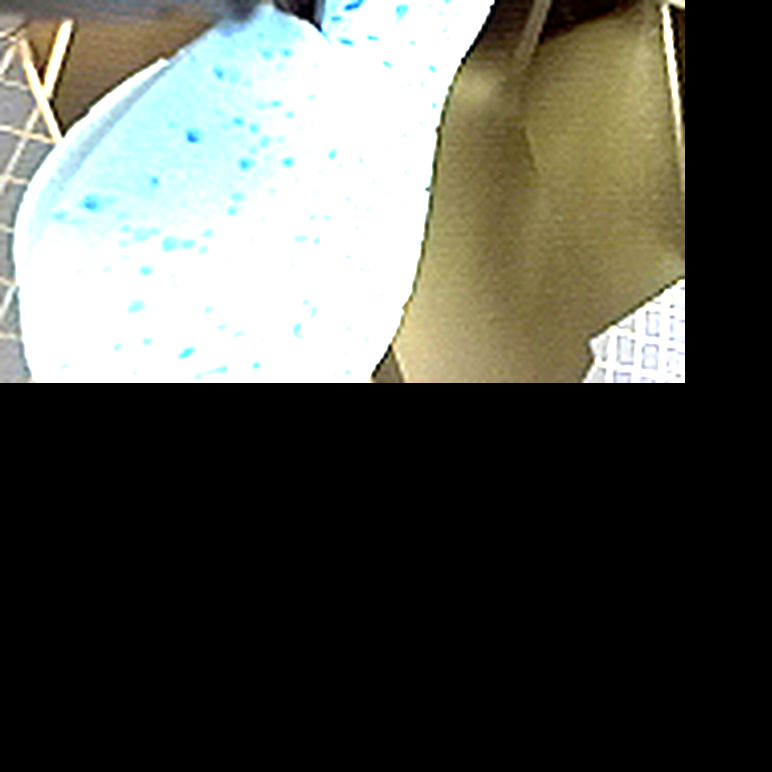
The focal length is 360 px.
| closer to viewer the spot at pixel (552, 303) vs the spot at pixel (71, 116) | The spot at pixel (71, 116) |
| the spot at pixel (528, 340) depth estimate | 21.3 centimeters |
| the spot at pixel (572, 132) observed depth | 26.2 centimeters |
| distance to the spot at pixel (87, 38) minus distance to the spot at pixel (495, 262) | -5.5 centimeters |
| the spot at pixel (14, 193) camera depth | 39.9 centimeters |
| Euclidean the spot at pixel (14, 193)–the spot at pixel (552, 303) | 54.0 centimeters |
